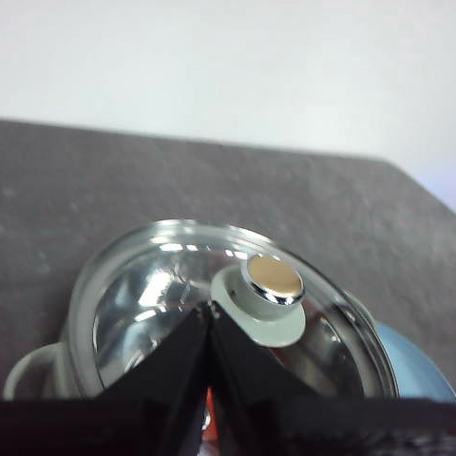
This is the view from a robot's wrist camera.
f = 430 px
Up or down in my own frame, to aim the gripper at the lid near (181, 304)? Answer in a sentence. Go down.
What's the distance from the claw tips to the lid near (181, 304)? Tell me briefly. 23.4 centimetres away.
